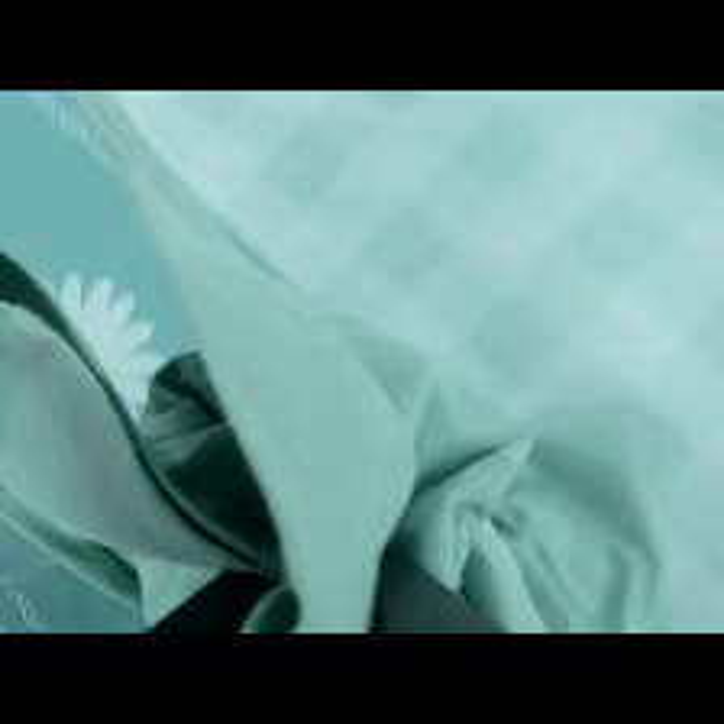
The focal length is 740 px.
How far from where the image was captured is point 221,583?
15.4 cm

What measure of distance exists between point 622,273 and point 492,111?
0.109m

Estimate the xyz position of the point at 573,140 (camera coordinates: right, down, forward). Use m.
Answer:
(0.132, -0.133, 0.377)

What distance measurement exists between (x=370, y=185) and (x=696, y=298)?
6.82 inches

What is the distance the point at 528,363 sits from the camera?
14.39 inches

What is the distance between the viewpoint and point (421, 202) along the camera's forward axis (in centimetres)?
39.3

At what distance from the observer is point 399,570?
0.161 m

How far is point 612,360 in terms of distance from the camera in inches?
14.10

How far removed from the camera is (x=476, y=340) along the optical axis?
0.373 meters

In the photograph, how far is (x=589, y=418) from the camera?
1.160ft

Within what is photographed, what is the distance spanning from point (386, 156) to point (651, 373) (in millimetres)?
177

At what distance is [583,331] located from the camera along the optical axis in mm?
364

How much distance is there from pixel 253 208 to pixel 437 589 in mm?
308

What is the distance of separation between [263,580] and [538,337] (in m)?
0.253

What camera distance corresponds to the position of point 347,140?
407 mm

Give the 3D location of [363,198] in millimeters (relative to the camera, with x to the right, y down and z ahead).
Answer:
(27, -110, 401)

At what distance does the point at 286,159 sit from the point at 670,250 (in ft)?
0.675

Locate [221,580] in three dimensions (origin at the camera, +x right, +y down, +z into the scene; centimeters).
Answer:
(-2.0, 3.7, 15.6)
